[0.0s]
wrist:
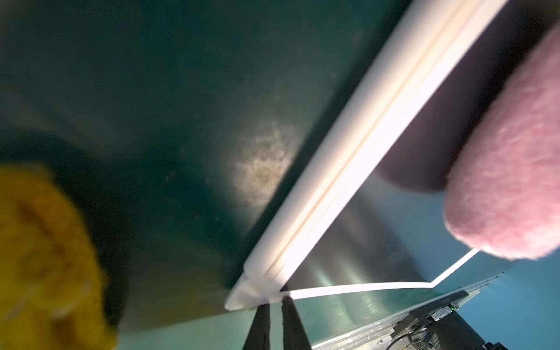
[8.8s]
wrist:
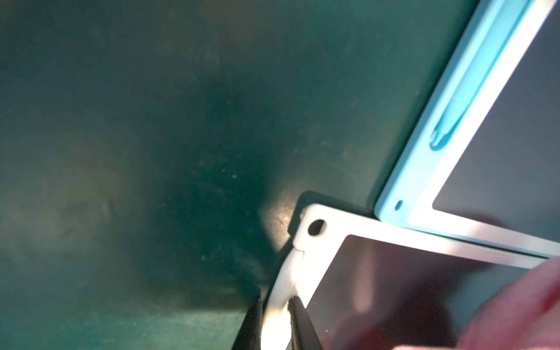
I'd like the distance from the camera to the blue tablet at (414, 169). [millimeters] About 76 millimetres.
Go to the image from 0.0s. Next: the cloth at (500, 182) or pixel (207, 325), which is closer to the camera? The cloth at (500, 182).
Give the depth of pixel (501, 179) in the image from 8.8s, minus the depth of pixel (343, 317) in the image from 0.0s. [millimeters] -64 millimetres.
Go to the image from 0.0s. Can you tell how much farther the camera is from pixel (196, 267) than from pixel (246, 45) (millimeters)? About 30 millimetres.
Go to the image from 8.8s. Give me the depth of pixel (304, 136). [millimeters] About 68 millimetres.
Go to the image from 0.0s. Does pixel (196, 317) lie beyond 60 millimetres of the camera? Yes.
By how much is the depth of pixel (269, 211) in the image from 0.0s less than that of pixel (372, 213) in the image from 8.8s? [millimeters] 22 millimetres.
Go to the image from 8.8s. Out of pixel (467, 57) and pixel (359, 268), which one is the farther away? Pixel (359, 268).
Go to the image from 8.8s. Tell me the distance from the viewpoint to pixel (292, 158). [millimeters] About 70 millimetres.
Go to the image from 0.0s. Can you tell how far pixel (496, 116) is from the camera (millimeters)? About 56 millimetres.
